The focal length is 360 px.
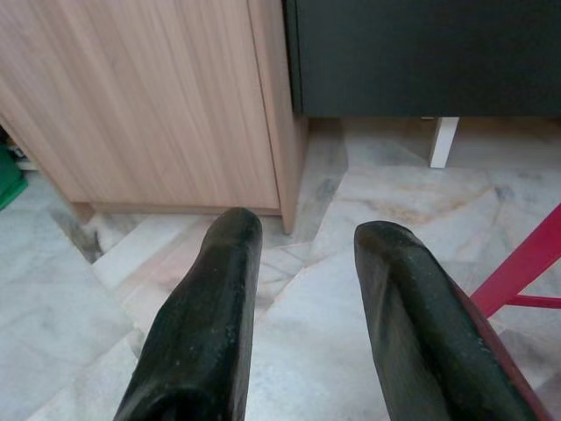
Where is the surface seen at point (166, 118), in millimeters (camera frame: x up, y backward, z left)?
(170, -660, 214)

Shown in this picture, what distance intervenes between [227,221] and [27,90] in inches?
30.14

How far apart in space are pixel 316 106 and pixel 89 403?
0.72m

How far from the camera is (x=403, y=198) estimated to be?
897 mm

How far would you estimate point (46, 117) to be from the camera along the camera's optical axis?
0.70 m

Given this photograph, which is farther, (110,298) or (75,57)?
(110,298)

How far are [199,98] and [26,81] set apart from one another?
324 millimetres

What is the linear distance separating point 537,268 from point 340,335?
0.38m

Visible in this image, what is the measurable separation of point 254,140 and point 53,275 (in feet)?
1.95

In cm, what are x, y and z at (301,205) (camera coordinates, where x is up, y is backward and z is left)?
(1.3, -91.3, -4.9)

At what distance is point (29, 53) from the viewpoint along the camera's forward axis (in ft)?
1.98

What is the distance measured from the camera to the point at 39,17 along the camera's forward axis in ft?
1.82

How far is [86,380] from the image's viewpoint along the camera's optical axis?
668 mm

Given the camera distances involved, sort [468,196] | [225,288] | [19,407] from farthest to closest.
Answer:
[468,196] → [19,407] → [225,288]

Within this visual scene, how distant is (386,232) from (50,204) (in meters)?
1.15

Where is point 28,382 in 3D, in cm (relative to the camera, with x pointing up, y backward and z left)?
(-32.7, -67.9, 48.3)

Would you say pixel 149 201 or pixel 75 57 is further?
pixel 149 201

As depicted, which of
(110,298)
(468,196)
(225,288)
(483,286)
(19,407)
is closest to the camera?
(225,288)

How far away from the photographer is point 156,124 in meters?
0.67

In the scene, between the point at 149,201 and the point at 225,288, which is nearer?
the point at 225,288

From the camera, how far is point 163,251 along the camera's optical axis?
85.5 cm

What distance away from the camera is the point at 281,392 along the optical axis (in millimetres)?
618

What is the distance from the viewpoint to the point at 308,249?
819 millimetres
